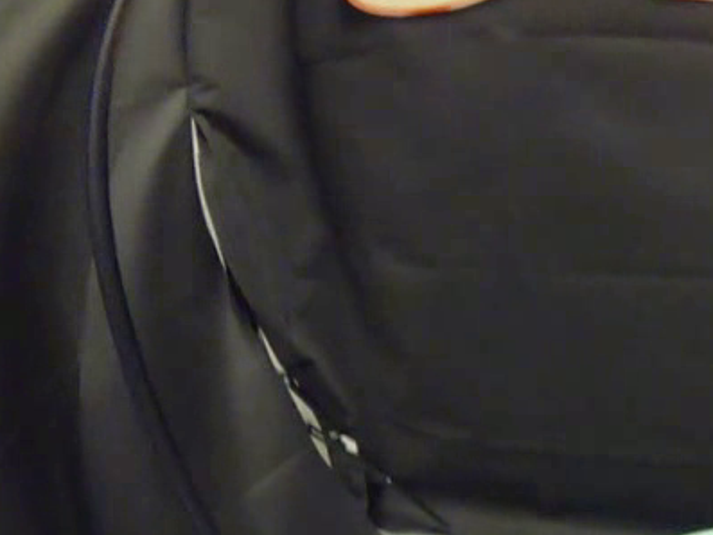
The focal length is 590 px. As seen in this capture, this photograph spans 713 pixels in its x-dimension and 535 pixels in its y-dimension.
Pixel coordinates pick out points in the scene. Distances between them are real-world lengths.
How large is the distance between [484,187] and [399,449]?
0.529 meters

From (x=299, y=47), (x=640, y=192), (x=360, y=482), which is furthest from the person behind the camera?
(x=360, y=482)

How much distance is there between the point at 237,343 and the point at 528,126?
0.544 metres

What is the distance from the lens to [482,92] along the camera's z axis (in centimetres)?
69.5

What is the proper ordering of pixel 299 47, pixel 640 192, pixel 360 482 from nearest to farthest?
pixel 640 192, pixel 299 47, pixel 360 482

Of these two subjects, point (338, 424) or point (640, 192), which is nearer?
point (640, 192)

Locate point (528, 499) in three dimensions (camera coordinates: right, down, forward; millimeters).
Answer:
(279, 452, 877)

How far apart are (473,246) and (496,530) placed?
23.64 inches

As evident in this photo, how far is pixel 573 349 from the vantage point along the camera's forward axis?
740 mm

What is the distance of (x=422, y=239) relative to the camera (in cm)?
79.6

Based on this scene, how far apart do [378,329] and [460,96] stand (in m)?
0.406

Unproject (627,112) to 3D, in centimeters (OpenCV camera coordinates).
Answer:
(29.4, -22.5, 61.9)

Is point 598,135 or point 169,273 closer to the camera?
point 598,135

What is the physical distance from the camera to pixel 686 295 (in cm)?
64.4

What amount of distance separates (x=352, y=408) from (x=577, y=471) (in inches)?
15.80

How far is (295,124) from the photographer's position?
845 mm

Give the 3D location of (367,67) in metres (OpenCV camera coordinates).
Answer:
(-0.018, -0.308, 0.760)

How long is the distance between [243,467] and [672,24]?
0.905 m

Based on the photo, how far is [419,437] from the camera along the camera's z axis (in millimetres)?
921

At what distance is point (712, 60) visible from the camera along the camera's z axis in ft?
1.825

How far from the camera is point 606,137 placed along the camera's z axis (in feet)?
2.094

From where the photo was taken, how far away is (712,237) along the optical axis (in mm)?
610
